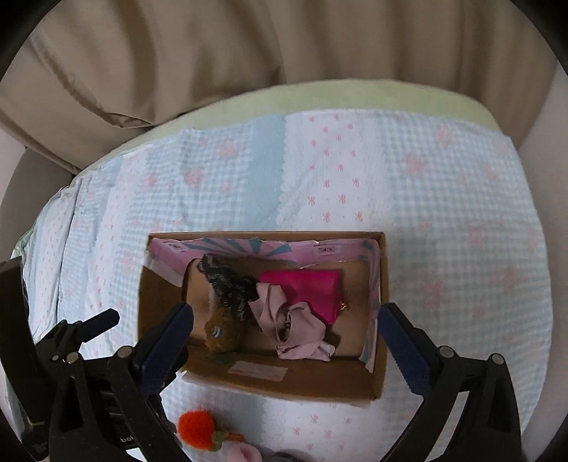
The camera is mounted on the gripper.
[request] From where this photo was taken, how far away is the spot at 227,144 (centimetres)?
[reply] 41.3
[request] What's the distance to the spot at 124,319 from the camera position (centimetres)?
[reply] 35.8
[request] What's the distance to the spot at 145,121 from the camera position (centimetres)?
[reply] 51.9
